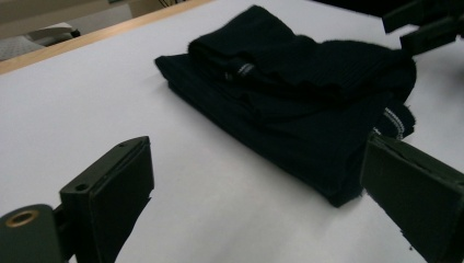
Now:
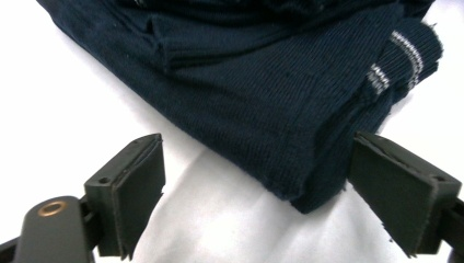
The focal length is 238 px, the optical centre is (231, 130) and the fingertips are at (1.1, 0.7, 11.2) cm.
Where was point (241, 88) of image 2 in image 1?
[305, 135]
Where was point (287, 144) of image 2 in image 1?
[332, 164]
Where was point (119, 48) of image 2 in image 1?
[226, 109]
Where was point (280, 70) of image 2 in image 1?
[324, 128]
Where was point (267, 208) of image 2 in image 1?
[314, 205]
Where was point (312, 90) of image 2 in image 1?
[343, 139]
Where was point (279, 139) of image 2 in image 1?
[327, 162]
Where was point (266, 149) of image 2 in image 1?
[321, 166]
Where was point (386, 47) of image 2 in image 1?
[381, 119]
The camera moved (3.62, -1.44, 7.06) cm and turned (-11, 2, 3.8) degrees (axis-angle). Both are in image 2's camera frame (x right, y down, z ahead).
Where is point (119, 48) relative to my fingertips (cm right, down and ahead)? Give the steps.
Match in image 1: (226, 109)
Lens distortion: small
Without the rotation = (226, 109) rotated by (11, -2, -3.8) degrees = (214, 62)
Shift in x = 214 - 119 = 95 px
Pixels from centre = 214 - 231 = -17 px
Depth = (focal length * move right - pixels from centre * move ahead) / shift = (238 * 3.62 - (-17) * 7.06) / 95 = (861.56 - (-120.02)) / 95 = 981.58 / 95 = 10.3 cm
Right of the camera = (x - centre x) * depth / focal length = (119 - 231) * 10.3 / 238 = -4.8 cm
Down from the camera = (y - centre y) * depth / focal length = (48 - 130) * 10.3 / 238 = -3.5 cm
From the fingertips = (right, down, depth) - fingertips = (-4.8, -3.5, 10.3) - (1.1, 0.7, 11.2) = (-5.9, -4.2, -0.9) cm
Would the fingertips close on that exact spot? no
